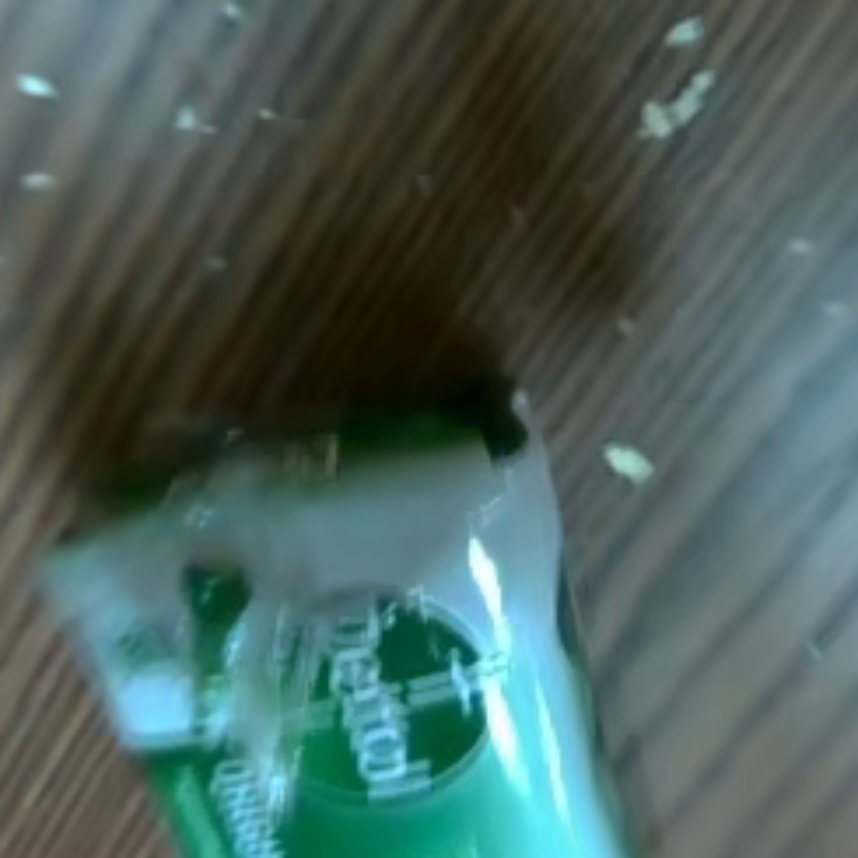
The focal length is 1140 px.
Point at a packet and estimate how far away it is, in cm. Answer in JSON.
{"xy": [306, 590], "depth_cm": 12.0}
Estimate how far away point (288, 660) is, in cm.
12.3
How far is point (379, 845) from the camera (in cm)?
13.1
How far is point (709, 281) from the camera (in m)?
0.138
